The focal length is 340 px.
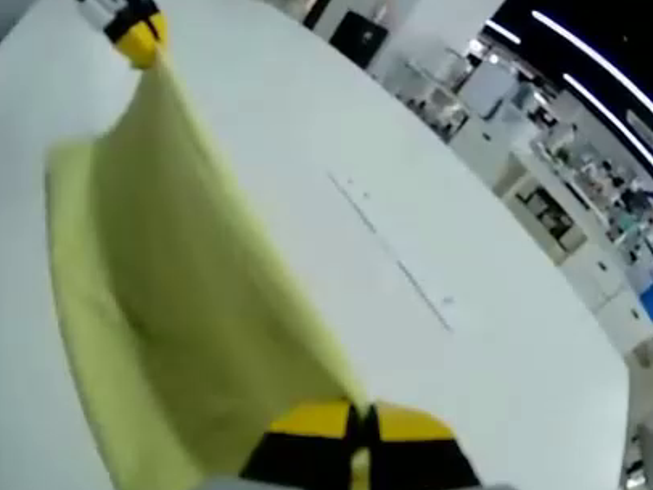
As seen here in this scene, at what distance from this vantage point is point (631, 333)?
145.0 cm

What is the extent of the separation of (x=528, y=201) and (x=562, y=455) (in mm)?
4362

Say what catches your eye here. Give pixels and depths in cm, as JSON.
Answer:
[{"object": "table", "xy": [468, 362], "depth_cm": 36.8}, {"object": "yellow-green cloth", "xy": [188, 296], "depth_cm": 17.6}]

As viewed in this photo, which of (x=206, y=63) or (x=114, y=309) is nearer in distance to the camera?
(x=114, y=309)

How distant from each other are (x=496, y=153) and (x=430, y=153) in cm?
157.9

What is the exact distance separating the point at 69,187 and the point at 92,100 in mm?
196

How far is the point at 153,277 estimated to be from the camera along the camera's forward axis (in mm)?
195

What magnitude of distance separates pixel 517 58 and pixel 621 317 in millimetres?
4977

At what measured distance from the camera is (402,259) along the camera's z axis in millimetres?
448

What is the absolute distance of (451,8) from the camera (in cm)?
244.1

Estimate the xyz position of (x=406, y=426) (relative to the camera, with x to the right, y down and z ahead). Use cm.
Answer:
(2.3, 5.4, 8.8)

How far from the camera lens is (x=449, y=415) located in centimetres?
29.9

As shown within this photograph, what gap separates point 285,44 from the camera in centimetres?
94.5

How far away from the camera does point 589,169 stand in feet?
12.984

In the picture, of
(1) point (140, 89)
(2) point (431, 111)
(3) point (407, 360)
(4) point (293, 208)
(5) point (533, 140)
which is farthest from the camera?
(2) point (431, 111)

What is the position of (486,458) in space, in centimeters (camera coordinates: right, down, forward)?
(16.1, 22.5, 27.3)

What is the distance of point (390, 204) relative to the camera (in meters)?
0.531

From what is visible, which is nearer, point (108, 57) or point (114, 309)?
point (114, 309)
